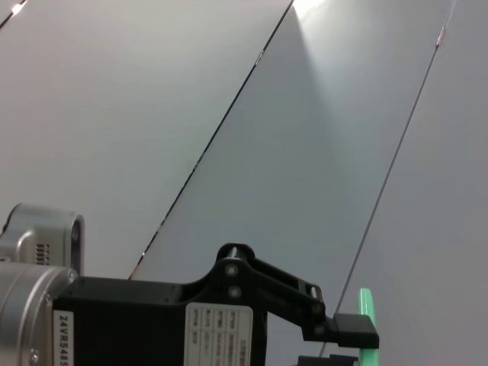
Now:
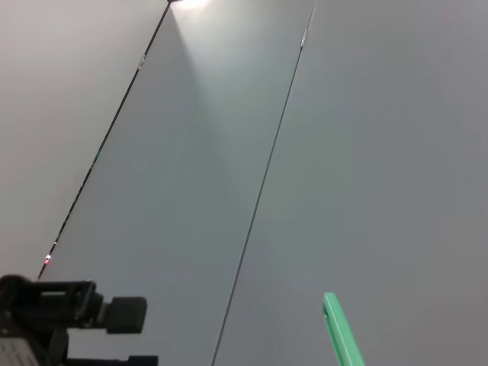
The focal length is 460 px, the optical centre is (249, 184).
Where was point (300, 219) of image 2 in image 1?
[425, 229]
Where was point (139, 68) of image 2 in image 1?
[256, 63]
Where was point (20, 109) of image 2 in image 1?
[145, 93]
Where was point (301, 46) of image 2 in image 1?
[437, 45]
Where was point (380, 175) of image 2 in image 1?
out of view
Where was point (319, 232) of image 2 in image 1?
[448, 246]
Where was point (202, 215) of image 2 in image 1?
[312, 214]
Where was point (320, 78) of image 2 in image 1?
[458, 80]
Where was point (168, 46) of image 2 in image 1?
[287, 44]
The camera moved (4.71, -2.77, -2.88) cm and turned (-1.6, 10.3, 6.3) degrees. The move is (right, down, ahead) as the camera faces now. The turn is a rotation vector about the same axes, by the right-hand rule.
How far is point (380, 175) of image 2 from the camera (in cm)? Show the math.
Match in image 1: out of view, so can't triangulate
Depth by eye ≈ 63.5 cm
